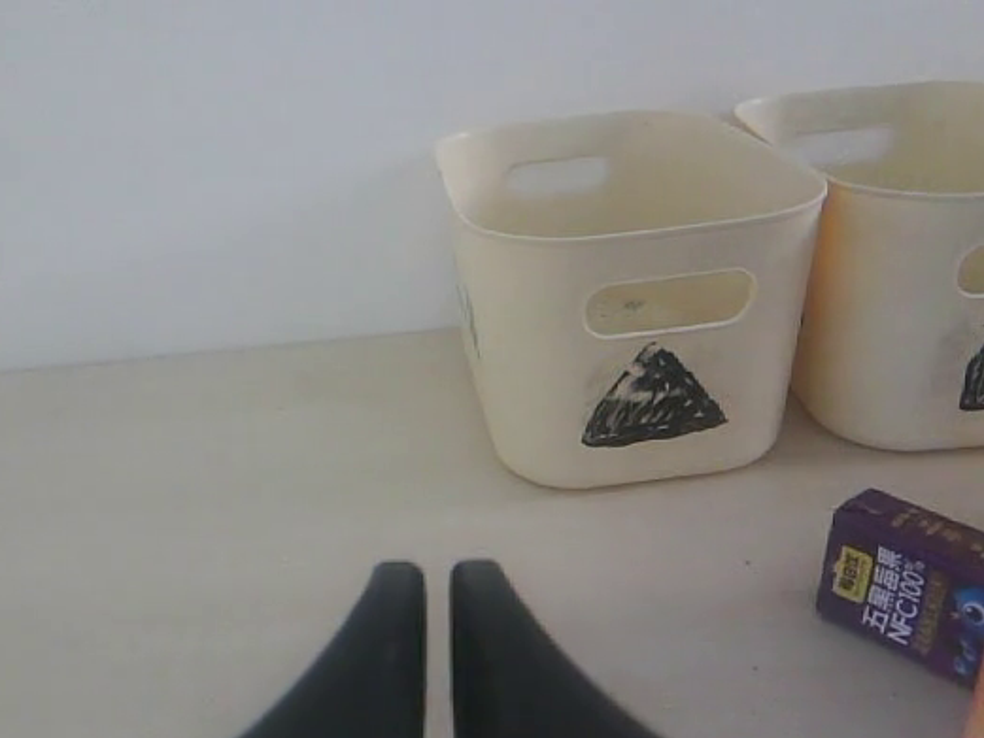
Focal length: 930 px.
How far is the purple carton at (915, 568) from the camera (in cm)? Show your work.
Actual span: about 5.6 cm
Endpoints: (885, 645), (937, 514)
Span in pixels = sqrt((937 - 885)^2 + (645 - 514)^2) = 141 px
Depth = focal length * actual span / span in pixels = 930 * 5.6 / 141 = 36.9 cm
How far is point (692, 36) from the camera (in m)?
0.598
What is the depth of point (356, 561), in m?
0.452
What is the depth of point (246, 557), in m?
0.461
